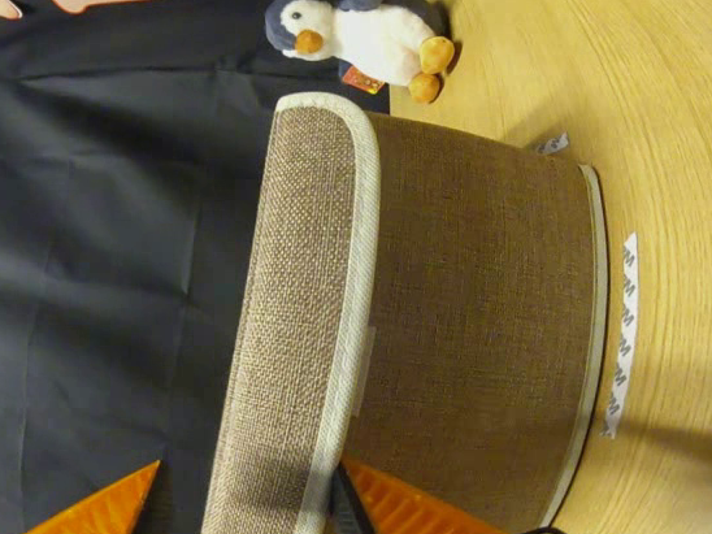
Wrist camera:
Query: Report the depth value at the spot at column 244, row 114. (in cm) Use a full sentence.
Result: The spot at column 244, row 114 appears at a camera distance of 97cm.
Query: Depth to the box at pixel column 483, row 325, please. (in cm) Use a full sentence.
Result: The distance between the lens and the box at pixel column 483, row 325 is 18cm.
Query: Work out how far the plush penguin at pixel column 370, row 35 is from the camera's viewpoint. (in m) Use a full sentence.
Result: Seen from the camera, the plush penguin at pixel column 370, row 35 lies at a depth of 0.42m.
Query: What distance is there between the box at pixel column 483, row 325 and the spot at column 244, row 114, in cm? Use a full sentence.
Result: The spot at column 244, row 114 lies at a distance from the box at pixel column 483, row 325 of about 96cm.
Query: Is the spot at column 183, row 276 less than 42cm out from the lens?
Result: no
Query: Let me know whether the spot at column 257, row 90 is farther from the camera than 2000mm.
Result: no
